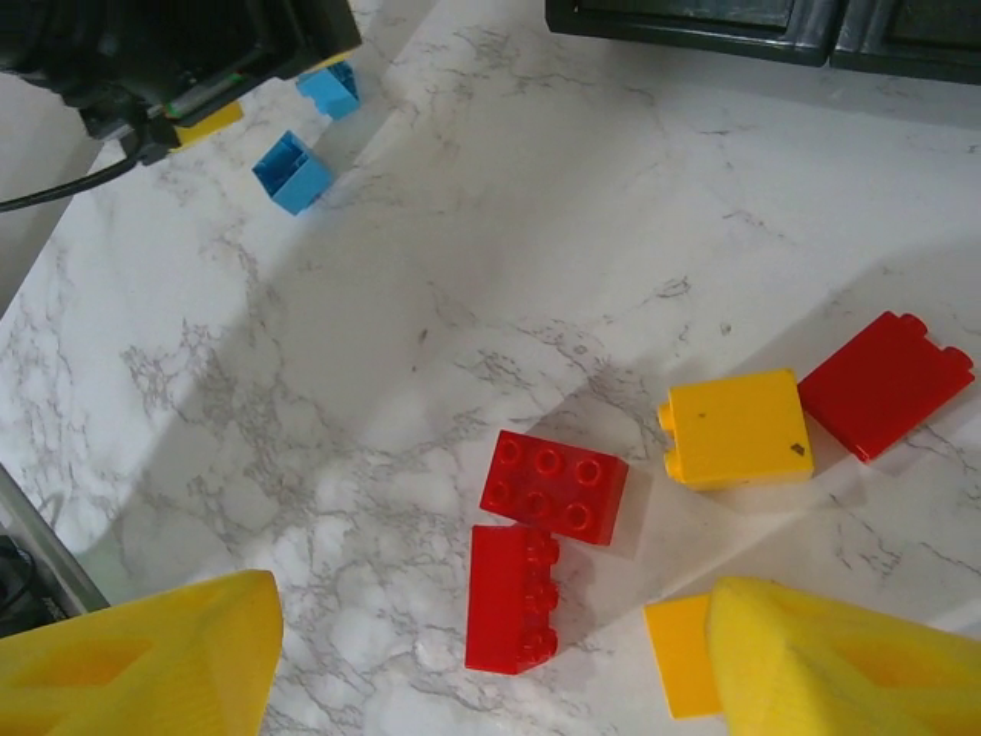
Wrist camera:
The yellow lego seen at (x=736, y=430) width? 39 millimeters
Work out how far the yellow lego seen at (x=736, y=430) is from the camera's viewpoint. 187 millimeters
